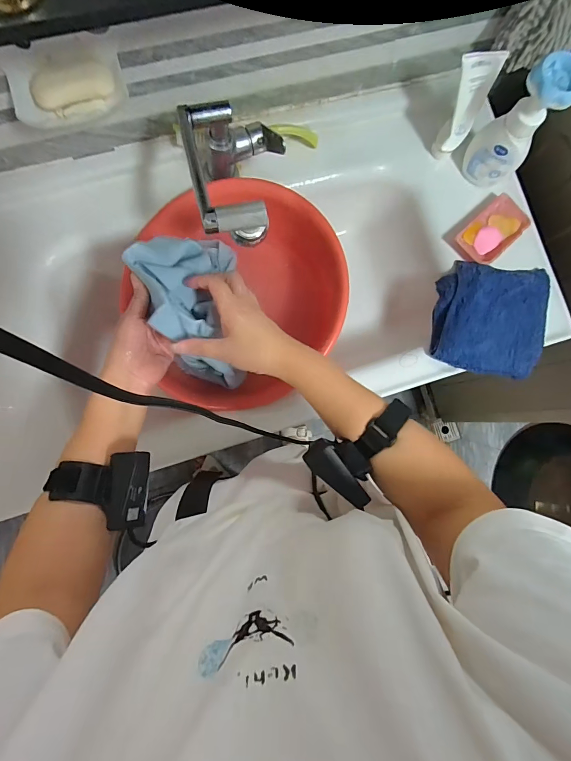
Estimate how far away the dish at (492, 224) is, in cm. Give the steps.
Edge pixels: (464, 257), (518, 206)
True span ≈ 12.8 cm
Span in the image = sqrt((518 - 464)^2 + (257 - 206)^2) = 74 px
Focal length ≈ 370 px
Distance = focal length * true span / span in the image = 370 * 12.8 / 74 = 64.0 cm
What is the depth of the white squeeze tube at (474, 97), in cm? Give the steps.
Edge pixels: (488, 51), (436, 156)
True span ≈ 18.5 cm
Span in the image = sqrt((488 - 436)^2 + (156 - 51)^2) = 117 px
Distance = focal length * true span / span in the image = 370 * 18.5 / 117 = 58.5 cm
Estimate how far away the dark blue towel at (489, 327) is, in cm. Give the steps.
Edge pixels: (432, 314), (546, 326)
True span ≈ 19.5 cm
Span in the image = sqrt((546 - 432)^2 + (326 - 314)^2) = 115 px
Distance = focal length * true span / span in the image = 370 * 19.5 / 115 = 62.7 cm
